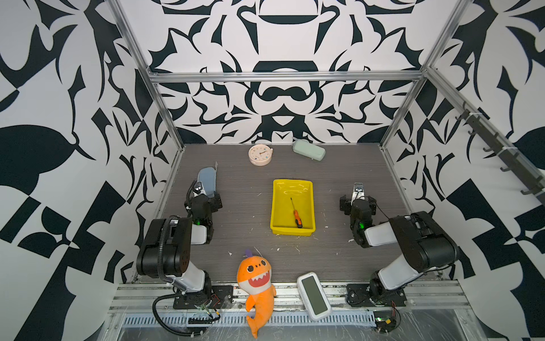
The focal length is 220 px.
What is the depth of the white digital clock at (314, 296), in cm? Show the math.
Physical size ≈ 7.8 cm
Edges: (303, 300), (324, 292)
Apparent size = √((324 - 303)² + (300 - 292)²) = 22 px
Distance from the camera = focal length · physical size / apparent size = 220 · 7.8 / 22 = 78.0 cm
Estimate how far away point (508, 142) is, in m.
0.610
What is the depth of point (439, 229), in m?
0.501
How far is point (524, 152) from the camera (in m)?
0.582
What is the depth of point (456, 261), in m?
0.468
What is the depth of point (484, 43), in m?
0.690
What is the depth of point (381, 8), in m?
0.771
